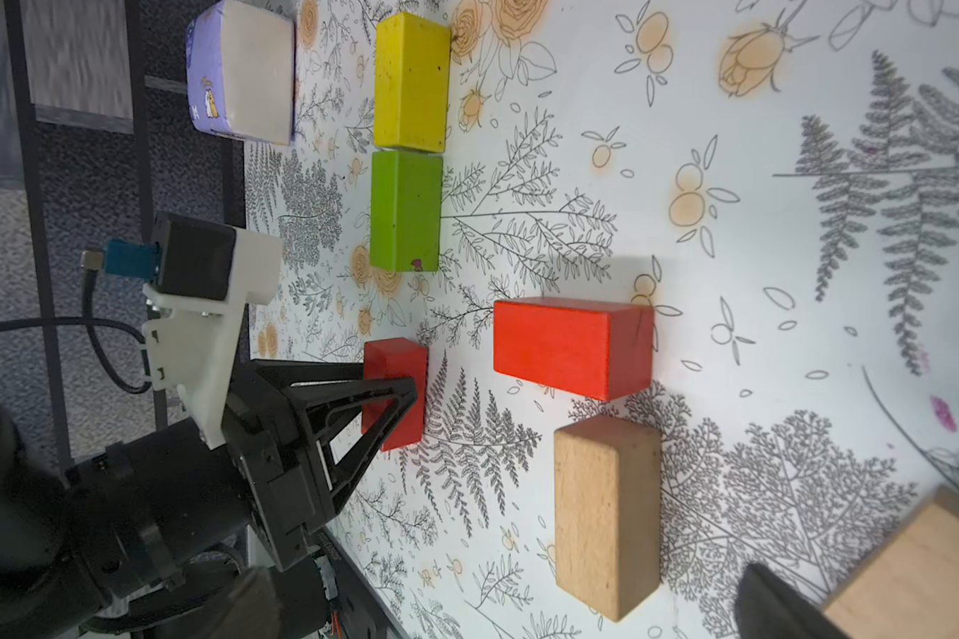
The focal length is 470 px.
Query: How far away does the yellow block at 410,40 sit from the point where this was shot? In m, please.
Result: The depth is 0.240 m.
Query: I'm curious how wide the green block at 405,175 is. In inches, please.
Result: Close to 1.5 in.
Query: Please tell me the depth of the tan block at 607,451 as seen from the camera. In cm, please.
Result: Approximately 16.3 cm.
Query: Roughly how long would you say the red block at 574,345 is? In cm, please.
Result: Somewhere around 6.3 cm.
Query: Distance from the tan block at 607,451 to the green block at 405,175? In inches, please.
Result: Approximately 6.7 in.
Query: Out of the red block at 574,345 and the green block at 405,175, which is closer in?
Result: Closer: the red block
